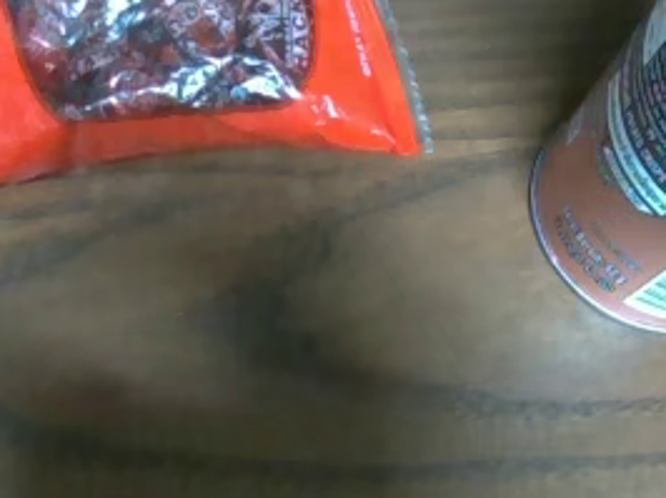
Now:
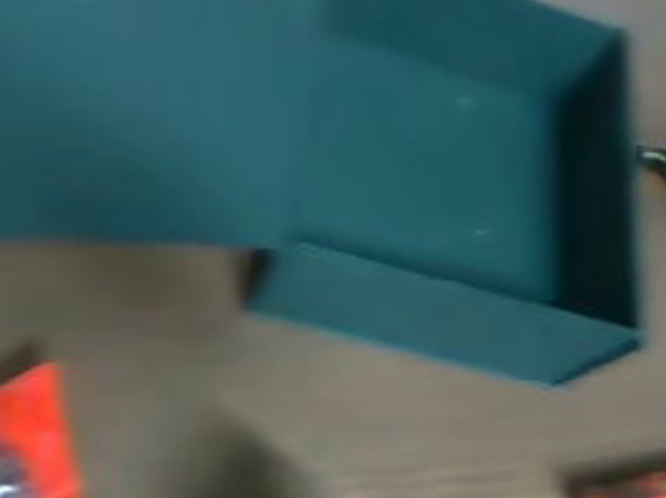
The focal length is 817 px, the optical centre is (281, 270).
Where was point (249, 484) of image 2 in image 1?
[620, 1]
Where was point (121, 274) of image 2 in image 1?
out of view
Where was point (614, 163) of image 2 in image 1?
out of view
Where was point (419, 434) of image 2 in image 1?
out of view
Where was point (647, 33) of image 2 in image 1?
out of view
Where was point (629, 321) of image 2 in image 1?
out of view
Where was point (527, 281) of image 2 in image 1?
out of view
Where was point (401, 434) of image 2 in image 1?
out of view
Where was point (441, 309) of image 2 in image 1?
out of view
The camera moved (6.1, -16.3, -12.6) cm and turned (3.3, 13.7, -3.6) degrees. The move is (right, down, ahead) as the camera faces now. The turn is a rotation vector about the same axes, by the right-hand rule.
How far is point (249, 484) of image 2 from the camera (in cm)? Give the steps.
In image 1: (620, 1)
Lens distortion: small
Without the rotation = (620, 1) rotated by (-3.3, -13.7, 3.6) degrees = (418, 82)
Shift in y = 82 - 484 = -402 px
Pixels from centre = 82 - 270 = -188 px
Depth = (focal length · move down - pixels from centre · move ahead) / shift = (817 · (-16.3) - (-188) · (-12.6)) / (-402) = (-13317.1 - 2368.8) / (-402) = -15685.9 / (-402) = 39.0 cm
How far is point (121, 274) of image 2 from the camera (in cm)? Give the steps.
In image 1: out of view, so can't triangulate
Depth by eye ≈ 41.2 cm
